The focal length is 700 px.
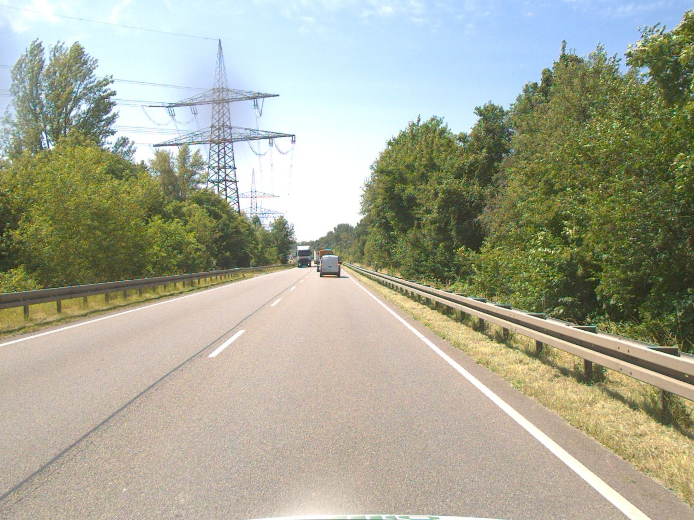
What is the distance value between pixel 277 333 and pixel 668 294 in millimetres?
8097

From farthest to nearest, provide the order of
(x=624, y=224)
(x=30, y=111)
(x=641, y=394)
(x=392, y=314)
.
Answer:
(x=30, y=111)
(x=392, y=314)
(x=624, y=224)
(x=641, y=394)

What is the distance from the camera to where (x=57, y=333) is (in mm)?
14142

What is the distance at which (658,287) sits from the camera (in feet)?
47.0

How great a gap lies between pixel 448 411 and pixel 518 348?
431cm

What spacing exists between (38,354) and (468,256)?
21587 mm

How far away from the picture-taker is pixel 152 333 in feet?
46.1

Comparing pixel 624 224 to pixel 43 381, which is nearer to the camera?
pixel 43 381

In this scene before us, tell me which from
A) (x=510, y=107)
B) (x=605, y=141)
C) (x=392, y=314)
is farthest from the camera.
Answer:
(x=510, y=107)

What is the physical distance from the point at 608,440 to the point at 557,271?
12.1m

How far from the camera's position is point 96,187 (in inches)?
1216

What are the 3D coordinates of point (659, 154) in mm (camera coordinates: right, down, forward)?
(5825, -1879, 13035)

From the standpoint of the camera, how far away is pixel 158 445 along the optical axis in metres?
5.74

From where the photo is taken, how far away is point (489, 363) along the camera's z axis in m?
10.3

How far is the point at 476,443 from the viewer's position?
5.89 metres

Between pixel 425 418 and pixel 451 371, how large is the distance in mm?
2942

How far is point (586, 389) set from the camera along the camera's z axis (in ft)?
25.7

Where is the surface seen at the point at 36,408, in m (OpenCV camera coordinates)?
(-3.13, 1.43, 7.08)

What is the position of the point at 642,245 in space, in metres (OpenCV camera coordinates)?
(6.05, -0.28, 14.34)

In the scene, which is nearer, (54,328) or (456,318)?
(54,328)

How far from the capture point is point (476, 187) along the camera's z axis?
3550cm

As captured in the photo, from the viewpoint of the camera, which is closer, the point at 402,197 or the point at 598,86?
the point at 598,86

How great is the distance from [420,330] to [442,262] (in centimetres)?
2798
